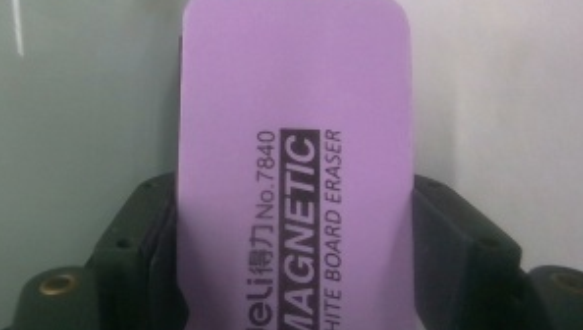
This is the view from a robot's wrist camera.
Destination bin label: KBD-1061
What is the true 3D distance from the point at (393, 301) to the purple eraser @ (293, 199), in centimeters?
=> About 2.6 centimetres.
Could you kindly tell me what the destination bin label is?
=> The destination bin label is KBD-1061.
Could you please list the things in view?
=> A purple whiteboard eraser and black gripper fingers.
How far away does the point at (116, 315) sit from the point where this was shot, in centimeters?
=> About 6.3 centimetres.
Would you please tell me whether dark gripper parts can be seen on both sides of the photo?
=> Yes, dark gripper parts can be seen on both the left and right sides.
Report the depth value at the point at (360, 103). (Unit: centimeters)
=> About 8.4 centimetres.
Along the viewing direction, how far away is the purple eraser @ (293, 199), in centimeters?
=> About 7.9 centimetres.
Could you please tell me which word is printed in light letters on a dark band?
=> The word in light letters on the dark band is "MAGNETIC".
